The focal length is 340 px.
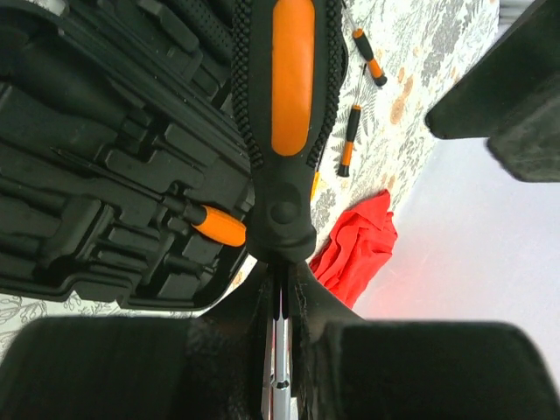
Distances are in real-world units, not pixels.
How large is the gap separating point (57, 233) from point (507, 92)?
0.251 meters

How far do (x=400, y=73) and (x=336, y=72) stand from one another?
1.548 ft

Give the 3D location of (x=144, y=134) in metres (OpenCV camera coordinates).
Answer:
(-0.094, -0.054, 0.232)

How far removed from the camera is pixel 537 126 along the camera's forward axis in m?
0.065

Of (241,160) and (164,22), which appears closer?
(164,22)

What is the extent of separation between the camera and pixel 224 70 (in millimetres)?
268

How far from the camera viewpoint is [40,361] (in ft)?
0.103

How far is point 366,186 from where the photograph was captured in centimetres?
55.8

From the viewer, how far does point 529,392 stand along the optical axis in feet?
0.097

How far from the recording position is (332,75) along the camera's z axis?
0.284 feet

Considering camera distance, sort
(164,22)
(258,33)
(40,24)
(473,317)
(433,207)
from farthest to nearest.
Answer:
1. (433,207)
2. (473,317)
3. (164,22)
4. (40,24)
5. (258,33)

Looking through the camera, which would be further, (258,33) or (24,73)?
(24,73)

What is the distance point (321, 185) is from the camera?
455 mm

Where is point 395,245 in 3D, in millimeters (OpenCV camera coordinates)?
(238, 66, 721)

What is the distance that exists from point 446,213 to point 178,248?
1.915 ft

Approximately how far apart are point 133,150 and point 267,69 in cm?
17.6

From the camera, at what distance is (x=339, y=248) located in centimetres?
52.7

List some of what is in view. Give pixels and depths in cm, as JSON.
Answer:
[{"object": "black-and-orange screwdriver", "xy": [280, 105], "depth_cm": 8.7}]
